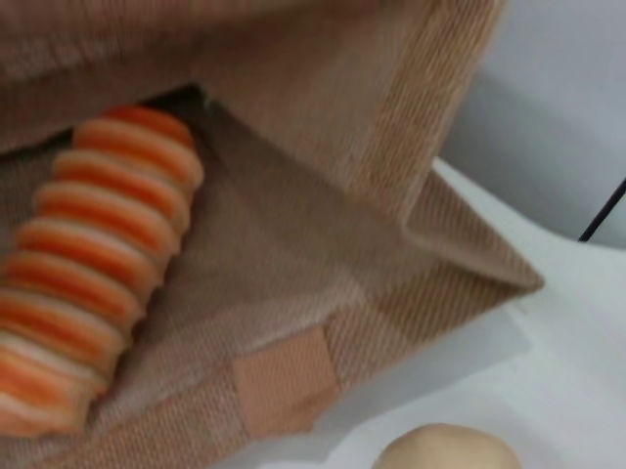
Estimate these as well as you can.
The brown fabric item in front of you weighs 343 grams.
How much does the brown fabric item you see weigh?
343 grams

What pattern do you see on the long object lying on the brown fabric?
It has orange and pale stripes running across it.

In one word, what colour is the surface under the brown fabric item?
White

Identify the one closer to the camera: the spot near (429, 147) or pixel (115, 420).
the spot near (429, 147)

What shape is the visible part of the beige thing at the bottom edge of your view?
It has a smooth, rounded dome shape.

